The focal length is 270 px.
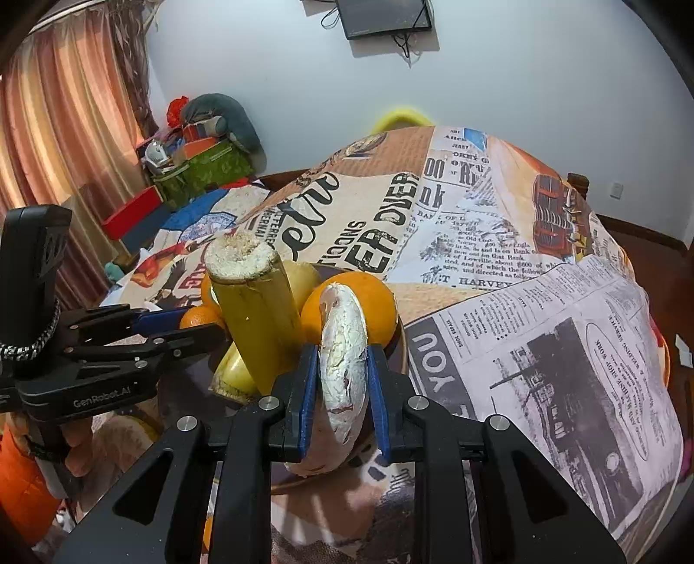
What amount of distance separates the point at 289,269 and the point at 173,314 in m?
0.098

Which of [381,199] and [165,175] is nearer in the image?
[381,199]

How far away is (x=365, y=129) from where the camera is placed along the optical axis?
122.4 cm

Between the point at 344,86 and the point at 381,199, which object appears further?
the point at 344,86

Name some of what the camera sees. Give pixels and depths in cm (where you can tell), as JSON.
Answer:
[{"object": "green cane", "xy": [256, 304], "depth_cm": 10.4}, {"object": "pomelo wedge", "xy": [345, 365], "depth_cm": 10.6}, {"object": "curtain", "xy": [52, 130]}, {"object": "cushion", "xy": [241, 121], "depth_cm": 129.1}]

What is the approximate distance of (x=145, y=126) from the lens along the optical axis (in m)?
1.319

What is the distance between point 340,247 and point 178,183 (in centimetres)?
153.4

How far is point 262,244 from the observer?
0.112 metres

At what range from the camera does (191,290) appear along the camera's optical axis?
27.4cm

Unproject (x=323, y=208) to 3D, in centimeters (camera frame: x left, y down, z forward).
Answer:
(2.2, -11.5, 37.8)

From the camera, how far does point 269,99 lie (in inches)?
48.49

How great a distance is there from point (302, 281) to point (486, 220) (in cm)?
24.3

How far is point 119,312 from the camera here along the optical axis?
16.0cm

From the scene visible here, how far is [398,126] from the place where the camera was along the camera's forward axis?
1.129 m

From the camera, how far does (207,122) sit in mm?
1249

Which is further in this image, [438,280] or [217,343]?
[438,280]

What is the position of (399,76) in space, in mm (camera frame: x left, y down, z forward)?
(-284, -996, 951)

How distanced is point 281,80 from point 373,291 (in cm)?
154.0
